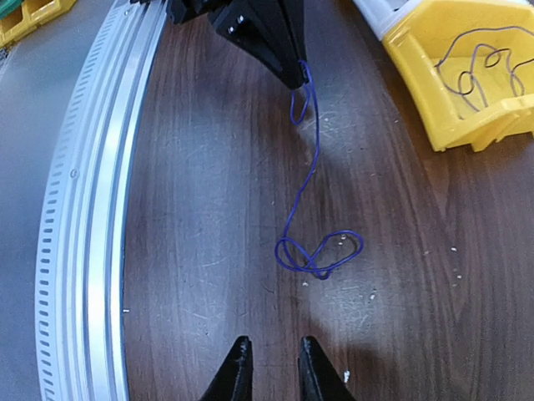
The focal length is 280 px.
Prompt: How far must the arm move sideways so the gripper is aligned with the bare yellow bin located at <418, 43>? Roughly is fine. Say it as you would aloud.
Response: Right twelve centimetres

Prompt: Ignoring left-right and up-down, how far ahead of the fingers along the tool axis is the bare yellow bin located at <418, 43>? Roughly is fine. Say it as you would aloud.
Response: Seventeen centimetres

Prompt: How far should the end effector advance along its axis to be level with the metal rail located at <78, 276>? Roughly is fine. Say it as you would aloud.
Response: Eleven centimetres

